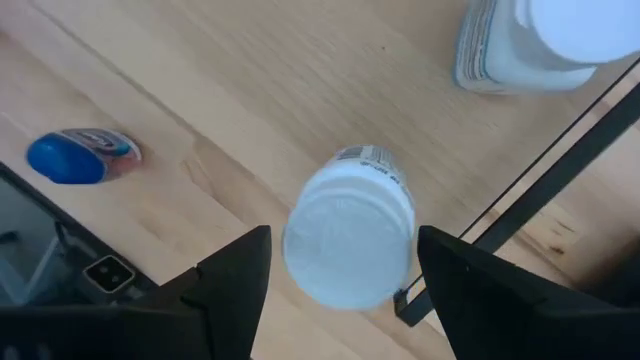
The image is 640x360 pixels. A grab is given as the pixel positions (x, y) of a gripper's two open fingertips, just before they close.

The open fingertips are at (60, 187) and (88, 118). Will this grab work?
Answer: Yes

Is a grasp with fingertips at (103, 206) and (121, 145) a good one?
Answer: No

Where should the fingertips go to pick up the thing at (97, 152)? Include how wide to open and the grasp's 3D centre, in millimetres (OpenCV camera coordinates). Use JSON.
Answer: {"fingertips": [[70, 187], [88, 127]], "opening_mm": 69, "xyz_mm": [-236, -24, 321]}

